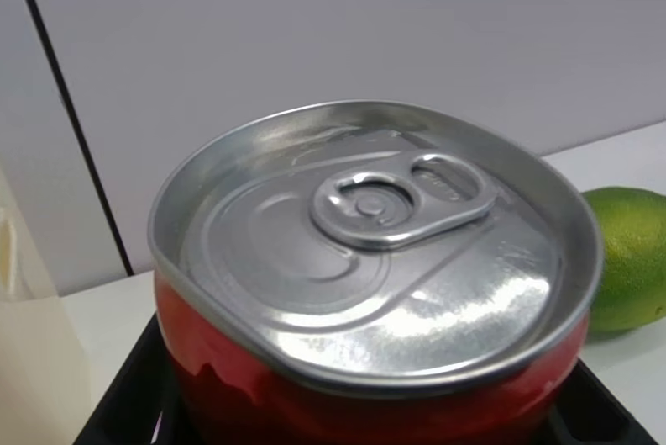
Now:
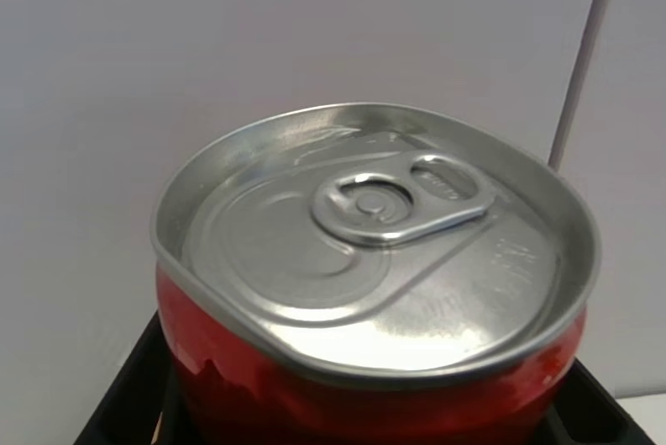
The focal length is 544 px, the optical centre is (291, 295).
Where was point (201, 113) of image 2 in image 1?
out of view
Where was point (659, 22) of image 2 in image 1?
out of view
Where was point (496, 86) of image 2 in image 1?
out of view
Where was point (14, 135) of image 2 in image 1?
out of view
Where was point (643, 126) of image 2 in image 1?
out of view
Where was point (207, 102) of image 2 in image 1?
out of view
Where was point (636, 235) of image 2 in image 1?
[156, 82]
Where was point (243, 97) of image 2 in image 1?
out of view
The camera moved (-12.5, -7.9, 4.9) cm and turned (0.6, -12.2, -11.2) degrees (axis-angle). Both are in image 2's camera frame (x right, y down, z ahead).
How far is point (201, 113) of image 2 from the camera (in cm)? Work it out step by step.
Same point in image 1: out of view, so can't triangulate
Estimated depth ≈ 16.6 cm
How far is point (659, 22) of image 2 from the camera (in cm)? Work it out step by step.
Same point in image 1: out of view, so can't triangulate
Estimated depth ≈ 15.6 cm
